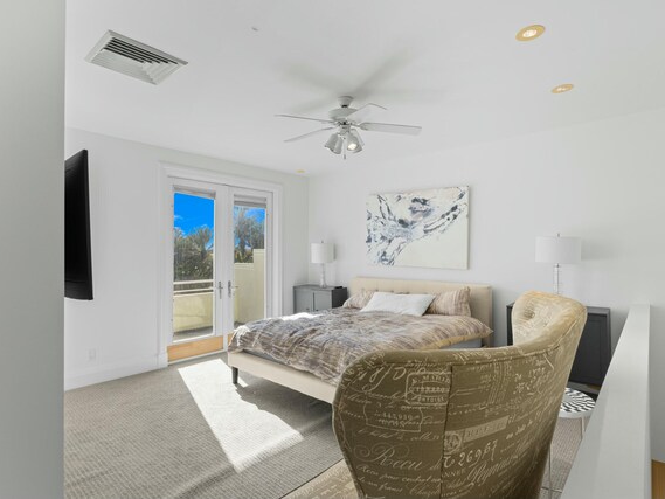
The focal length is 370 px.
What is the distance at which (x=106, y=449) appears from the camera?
2.56 m

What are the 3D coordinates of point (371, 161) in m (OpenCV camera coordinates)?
(0.54, -1.23, 5.15)

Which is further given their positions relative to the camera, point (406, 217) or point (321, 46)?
point (406, 217)

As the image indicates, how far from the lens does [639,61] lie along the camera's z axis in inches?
93.2

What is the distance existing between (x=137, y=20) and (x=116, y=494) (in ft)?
8.62

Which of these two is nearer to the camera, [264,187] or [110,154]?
[110,154]

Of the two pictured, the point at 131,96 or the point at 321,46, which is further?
the point at 131,96

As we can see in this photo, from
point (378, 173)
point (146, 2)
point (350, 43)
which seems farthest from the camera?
point (378, 173)

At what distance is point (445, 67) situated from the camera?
2.43 meters

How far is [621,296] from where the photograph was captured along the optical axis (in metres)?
3.36

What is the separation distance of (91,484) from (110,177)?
9.53 feet

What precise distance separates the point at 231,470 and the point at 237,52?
2.61 m

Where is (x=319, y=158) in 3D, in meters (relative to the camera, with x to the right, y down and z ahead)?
(-0.17, -1.19, 4.81)

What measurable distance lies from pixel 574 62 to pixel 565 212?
67.9 inches

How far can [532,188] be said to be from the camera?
3900 mm

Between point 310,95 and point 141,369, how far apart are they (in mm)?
3482

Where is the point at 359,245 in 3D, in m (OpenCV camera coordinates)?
(0.39, -0.05, 5.44)

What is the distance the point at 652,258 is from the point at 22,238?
4192 mm

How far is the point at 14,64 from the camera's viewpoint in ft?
2.07

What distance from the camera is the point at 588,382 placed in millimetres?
3222

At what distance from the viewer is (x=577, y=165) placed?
3.61m

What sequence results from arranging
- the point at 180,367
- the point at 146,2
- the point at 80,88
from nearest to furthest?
the point at 146,2, the point at 80,88, the point at 180,367

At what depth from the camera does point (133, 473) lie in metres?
2.29
